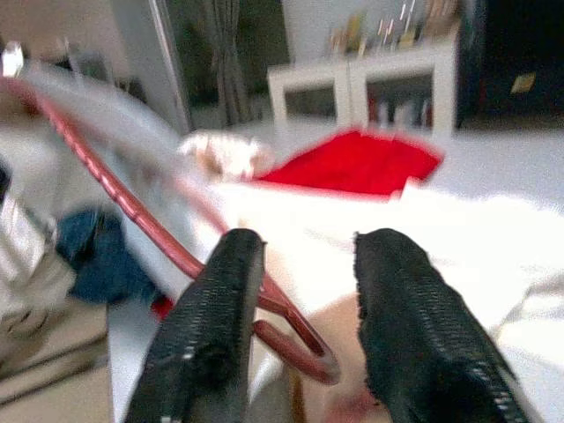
how far away is the spot at x=455, y=238 from the spot at x=24, y=242
I need it in cm. Digits only.
117.1
Which is closest to the camera between the spot at x=455, y=238 and the spot at x=24, y=242?
spot at x=455, y=238
Looking at this photo, what's the depth of the spot at x=408, y=320? I need it in cm. Digits only.
6.4
Distance from the spot at x=11, y=237 to the spot at x=371, y=352? I need it in cm. Digits only.
124.2
Report the depth value at the spot at x=407, y=198. I need it in cm. Digits only.
41.2
What is the distance between the camera and the spot at x=22, y=288? I need it in cm. Digits only.
105.6
Find which of the spot at x=371, y=352 and the spot at x=11, y=237 lies farther from the camera.
spot at x=11, y=237
What is the distance between the spot at x=22, y=288 and the spot at x=407, y=198, measured point to point? I need it in cm. Digits only.
115.1
